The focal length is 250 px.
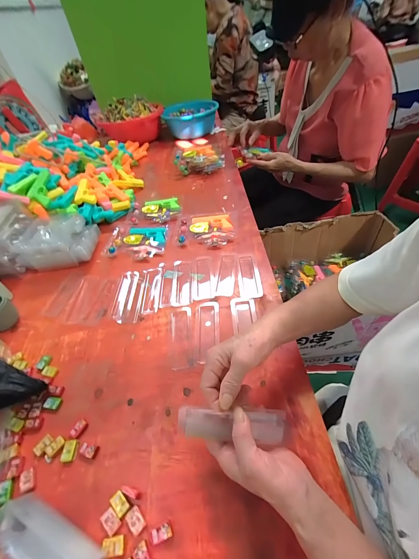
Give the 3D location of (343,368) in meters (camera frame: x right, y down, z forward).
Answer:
(0.566, 0.382, 1.000)

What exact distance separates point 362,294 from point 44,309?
2.126 feet

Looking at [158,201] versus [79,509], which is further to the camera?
[158,201]

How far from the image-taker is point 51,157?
2.799 feet

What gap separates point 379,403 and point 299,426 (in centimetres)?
14.0

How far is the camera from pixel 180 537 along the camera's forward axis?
28.3cm

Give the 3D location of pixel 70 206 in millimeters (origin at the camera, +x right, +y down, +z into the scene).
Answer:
(-404, -209, 755)

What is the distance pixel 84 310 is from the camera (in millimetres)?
563

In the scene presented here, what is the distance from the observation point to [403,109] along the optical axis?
5.344ft

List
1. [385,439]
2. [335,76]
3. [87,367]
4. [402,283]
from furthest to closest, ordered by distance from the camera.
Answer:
1. [335,76]
2. [87,367]
3. [402,283]
4. [385,439]

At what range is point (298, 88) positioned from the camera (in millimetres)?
873

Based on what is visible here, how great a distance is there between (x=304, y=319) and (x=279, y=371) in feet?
0.361

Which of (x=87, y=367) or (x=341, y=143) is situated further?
(x=341, y=143)

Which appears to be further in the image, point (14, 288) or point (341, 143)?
point (341, 143)

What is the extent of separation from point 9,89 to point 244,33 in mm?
1227

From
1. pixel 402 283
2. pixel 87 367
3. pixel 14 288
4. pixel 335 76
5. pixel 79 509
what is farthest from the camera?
pixel 335 76

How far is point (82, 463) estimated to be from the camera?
35.3 cm

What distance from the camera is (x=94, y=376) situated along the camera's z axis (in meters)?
0.442

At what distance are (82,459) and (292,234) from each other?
2.755ft

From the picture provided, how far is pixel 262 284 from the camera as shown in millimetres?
538

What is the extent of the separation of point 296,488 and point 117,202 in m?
0.840

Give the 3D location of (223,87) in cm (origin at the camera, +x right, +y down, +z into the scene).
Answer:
(9.2, -116.8, 157.1)

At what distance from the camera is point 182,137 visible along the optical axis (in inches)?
51.08
